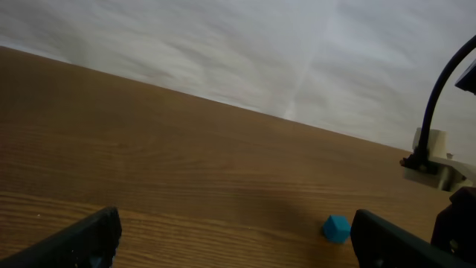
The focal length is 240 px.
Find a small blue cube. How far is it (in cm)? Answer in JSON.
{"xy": [336, 228], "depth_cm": 33.5}
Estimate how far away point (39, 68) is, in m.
0.493
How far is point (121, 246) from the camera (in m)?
0.246
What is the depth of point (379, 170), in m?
0.593
